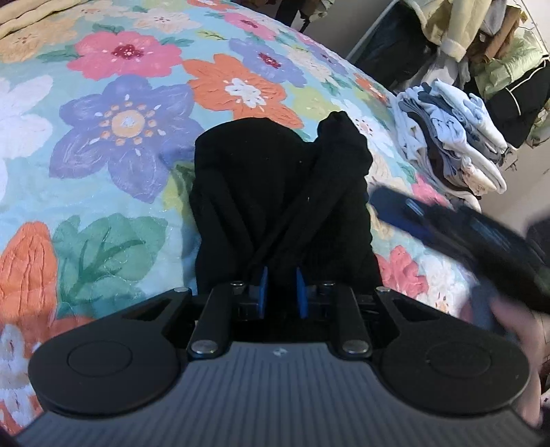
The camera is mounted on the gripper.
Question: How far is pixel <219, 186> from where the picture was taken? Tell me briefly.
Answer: The distance from the camera to pixel <219, 186> is 16.8cm.

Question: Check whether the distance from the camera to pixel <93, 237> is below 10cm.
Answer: No

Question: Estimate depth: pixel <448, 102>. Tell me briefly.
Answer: Along the camera's viewing axis, pixel <448, 102> is 44.4cm out.

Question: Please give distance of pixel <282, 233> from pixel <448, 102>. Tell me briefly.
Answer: Measured in 3D, the distance from pixel <282, 233> to pixel <448, 102> is 53.8cm.

